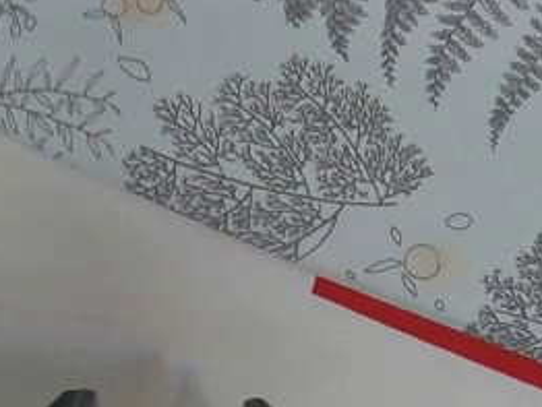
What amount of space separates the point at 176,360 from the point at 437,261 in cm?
7.0

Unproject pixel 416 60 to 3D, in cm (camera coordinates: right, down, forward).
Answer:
(3.6, -3.5, 21.6)

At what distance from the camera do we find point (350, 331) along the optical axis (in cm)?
20.7

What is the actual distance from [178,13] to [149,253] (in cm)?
6.1

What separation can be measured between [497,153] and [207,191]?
2.89 inches

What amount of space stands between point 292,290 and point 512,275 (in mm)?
55

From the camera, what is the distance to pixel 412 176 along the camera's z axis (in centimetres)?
21.3

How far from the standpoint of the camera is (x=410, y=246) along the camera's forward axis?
0.211 meters

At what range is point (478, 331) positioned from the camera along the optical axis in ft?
0.691

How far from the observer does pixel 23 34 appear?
207 millimetres

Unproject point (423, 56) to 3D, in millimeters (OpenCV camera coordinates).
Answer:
(37, -36, 216)

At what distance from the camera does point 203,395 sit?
0.662 feet

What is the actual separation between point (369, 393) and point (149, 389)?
56 mm

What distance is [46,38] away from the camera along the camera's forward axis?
207 millimetres

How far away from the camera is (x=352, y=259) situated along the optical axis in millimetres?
209

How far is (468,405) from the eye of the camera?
20.8cm

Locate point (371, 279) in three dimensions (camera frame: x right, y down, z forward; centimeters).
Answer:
(2.5, 2.0, 20.9)

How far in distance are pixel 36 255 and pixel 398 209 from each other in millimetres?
92
